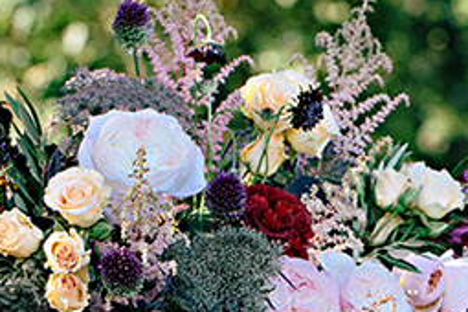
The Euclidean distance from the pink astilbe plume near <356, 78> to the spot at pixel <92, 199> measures one foot.
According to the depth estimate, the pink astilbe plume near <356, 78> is six feet from the camera.
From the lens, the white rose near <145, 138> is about six feet away.
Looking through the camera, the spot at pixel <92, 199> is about six feet away.
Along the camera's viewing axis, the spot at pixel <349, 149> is six feet out.
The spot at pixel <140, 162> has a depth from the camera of six feet.
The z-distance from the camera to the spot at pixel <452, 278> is six feet.
